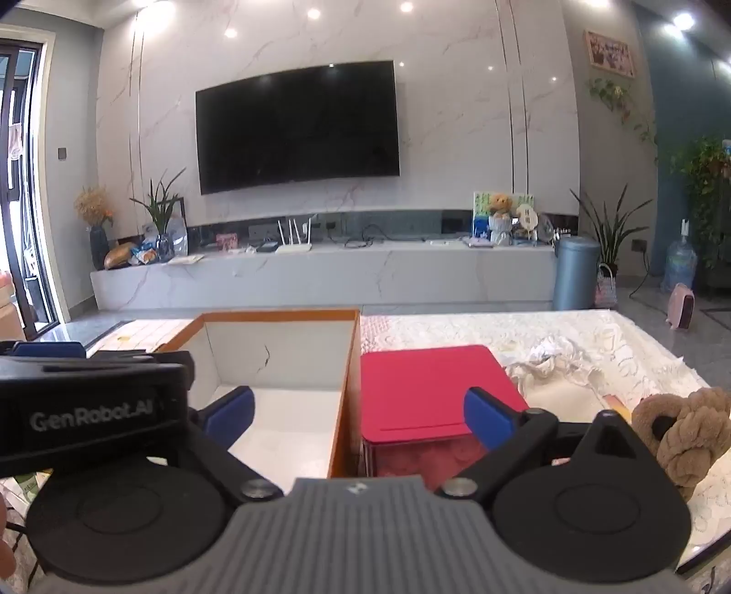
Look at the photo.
In camera coordinates, the surface at column 331, row 223 has a depth of 1.93 meters.
Comparing the surface at column 288, row 160 with the surface at column 474, row 358, the nearer to the camera is the surface at column 474, row 358.
Relative to the camera, the surface at column 91, row 317 sits at a depth of 1.86 meters.
The surface at column 622, row 220 has a depth from the camera of 1.60 meters.
The depth of the surface at column 501, row 235 is 1.75 meters.
The surface at column 578, row 352 appears at a camera distance of 0.39 meters.
